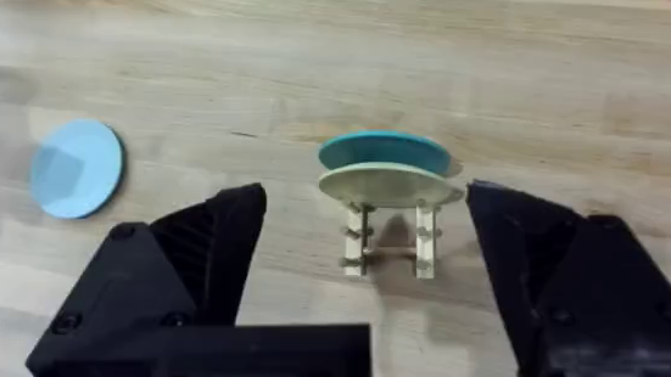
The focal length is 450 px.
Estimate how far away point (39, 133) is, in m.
0.533
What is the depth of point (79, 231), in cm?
49.5
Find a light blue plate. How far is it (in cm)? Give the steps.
Pixel: (78, 157)
Opposite edges: (40, 205), (112, 133)
Size in the image = √((112 - 40)² + (205 - 133)²) = 102 px
Physical size ≈ 11.6 cm
Depth = focal length · physical size / size in the image = 450 · 11.6 / 102 = 51.2 cm
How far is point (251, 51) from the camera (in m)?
0.508
